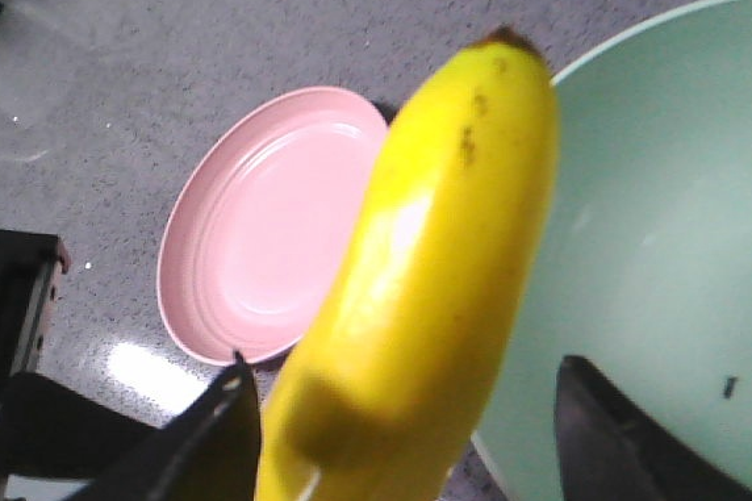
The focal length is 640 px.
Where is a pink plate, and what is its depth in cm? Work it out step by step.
Pixel: (266, 211)
Endpoints: (205, 360), (317, 87)
Span in pixels = √((317 − 205)² + (360 − 87)²) = 295 px
Physical span ≈ 19.2 cm
Depth = focal length × physical span ÷ span in pixels = 640 × 19.2 ÷ 295 = 41.7 cm
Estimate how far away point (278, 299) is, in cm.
40.6
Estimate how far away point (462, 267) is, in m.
0.110
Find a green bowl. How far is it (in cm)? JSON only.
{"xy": [672, 279], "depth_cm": 26.9}
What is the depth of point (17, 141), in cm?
77.3
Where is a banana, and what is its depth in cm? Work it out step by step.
Pixel: (374, 406)
Endpoints: (338, 276), (502, 350)
Span in pixels = √((502 − 338)² + (350 − 276)²) = 180 px
Physical span ≈ 3.3 cm
Depth = focal length × physical span ÷ span in pixels = 640 × 3.3 ÷ 180 = 11.7 cm
